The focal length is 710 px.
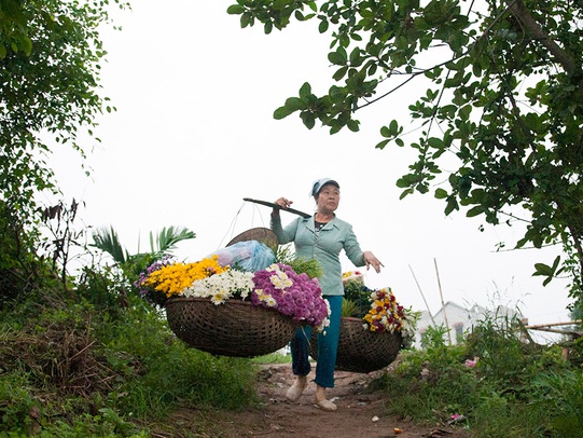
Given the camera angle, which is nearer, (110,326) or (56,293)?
(110,326)

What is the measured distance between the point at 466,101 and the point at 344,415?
2.65m

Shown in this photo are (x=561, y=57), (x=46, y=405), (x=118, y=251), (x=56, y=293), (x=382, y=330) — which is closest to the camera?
(x=46, y=405)

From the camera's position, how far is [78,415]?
4159mm

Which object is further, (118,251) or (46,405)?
(118,251)

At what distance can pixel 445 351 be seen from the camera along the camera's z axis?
241 inches

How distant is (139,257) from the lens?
936 centimetres

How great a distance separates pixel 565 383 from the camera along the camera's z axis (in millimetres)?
4507

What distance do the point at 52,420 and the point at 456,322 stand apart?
539 inches

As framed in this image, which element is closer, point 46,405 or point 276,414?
point 46,405

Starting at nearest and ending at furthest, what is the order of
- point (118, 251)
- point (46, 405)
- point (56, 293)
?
point (46, 405), point (56, 293), point (118, 251)

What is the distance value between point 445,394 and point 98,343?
2.72 m

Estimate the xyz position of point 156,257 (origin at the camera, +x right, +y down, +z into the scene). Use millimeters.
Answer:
(-1722, 489, 9166)

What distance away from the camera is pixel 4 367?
463 centimetres

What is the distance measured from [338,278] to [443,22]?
8.45ft

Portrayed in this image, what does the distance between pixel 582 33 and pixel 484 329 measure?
8.20 ft

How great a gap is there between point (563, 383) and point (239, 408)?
229cm

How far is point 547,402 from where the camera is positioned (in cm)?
452

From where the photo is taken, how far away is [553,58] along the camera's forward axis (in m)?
5.26

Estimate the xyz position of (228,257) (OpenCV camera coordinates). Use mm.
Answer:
(-456, 280, 5230)

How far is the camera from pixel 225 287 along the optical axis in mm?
4628

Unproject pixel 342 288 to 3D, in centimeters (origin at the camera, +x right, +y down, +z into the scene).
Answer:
(43, 58, 600)

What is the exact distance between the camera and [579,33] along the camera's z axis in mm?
5329
